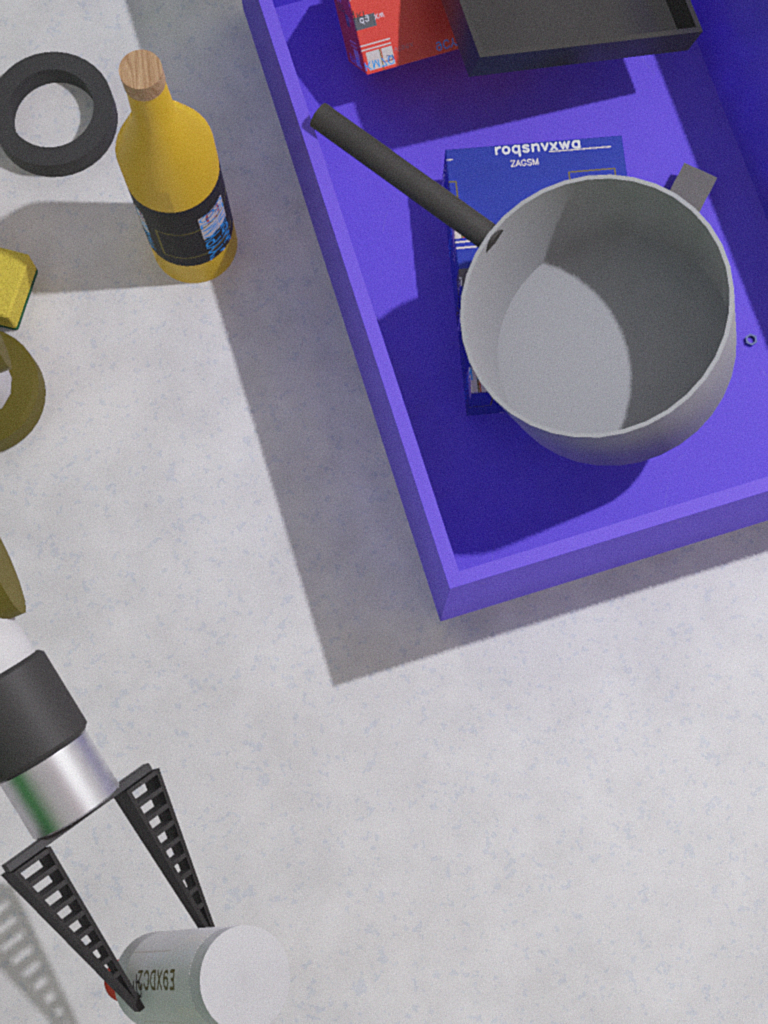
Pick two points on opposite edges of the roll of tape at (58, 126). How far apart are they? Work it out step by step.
Actual size ~ 11.5 cm
Edge pixels: (58, 176), (59, 52)
Size in the image = sqrt((59 - 58)**2 + (176 - 52)**2) = 124 px
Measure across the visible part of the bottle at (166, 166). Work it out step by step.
Actual size ~ 7.2 cm
Edge pixels: (126, 182), (215, 148)
Size in the image = sqrt((215 - 126)**2 + (182 - 148)**2) = 95 px
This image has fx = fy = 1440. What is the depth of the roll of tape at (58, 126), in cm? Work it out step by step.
Depth = focal length * actual size / size in the image = 1440 * 11.5 / 124 = 133.5 cm
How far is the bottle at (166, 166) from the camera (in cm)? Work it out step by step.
Depth = focal length * actual size / size in the image = 1440 * 7.2 / 95 = 109.1 cm
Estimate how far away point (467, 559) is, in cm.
121.8
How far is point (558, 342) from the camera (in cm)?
116.8
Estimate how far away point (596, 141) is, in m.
1.228
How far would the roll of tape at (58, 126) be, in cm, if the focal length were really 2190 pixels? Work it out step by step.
Depth = focal length * actual size / size in the image = 2190 * 11.5 / 124 = 203.1 cm
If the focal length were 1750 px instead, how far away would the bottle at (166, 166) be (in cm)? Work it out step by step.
Depth = focal length * actual size / size in the image = 1750 * 7.2 / 95 = 132.6 cm
